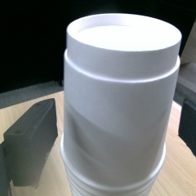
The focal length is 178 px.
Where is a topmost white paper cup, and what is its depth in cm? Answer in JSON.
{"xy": [122, 101], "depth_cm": 8.5}
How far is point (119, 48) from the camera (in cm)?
7.5
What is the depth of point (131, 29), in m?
0.108
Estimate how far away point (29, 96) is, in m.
1.634
